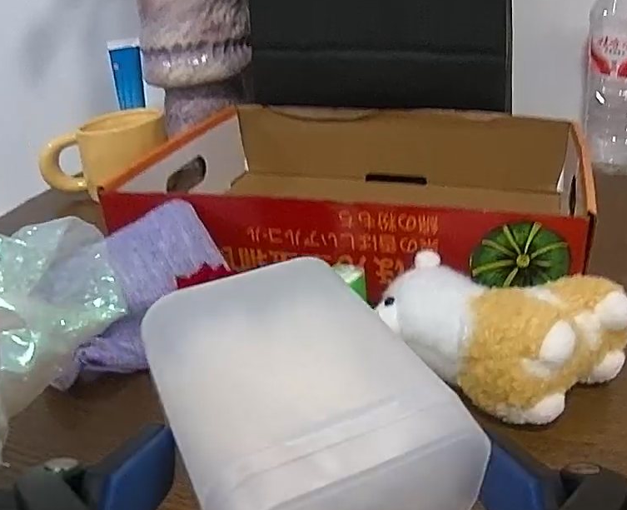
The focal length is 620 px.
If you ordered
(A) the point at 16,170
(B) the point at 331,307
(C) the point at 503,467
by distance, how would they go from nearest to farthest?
(C) the point at 503,467 < (B) the point at 331,307 < (A) the point at 16,170

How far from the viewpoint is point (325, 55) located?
584 millimetres

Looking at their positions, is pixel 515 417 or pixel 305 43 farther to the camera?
pixel 305 43

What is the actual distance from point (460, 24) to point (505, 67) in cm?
5.6

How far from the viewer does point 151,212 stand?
1.267ft

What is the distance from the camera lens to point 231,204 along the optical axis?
0.39m

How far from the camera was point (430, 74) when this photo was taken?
555 millimetres

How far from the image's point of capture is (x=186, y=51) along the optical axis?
645 millimetres

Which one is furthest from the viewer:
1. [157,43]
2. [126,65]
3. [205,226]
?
[126,65]

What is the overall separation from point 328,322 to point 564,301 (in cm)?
17.7

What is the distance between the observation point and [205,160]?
55.9cm

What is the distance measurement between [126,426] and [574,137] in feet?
1.33

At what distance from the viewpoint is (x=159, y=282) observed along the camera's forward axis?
0.35m

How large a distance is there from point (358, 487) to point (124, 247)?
0.28 metres

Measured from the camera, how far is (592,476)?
0.09 m

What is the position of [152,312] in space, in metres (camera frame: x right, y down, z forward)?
(-0.041, 0.014, 0.154)

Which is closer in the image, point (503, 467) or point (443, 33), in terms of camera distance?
point (503, 467)

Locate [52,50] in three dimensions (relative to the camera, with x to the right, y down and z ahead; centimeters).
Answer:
(-40.3, -32.1, 86.6)

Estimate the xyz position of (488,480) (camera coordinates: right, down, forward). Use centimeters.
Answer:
(3.6, 4.6, 11.8)

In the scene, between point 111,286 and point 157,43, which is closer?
point 111,286

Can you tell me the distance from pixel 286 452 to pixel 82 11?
0.88 m

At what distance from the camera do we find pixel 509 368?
25.9 centimetres

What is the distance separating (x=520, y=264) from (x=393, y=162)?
0.26 metres
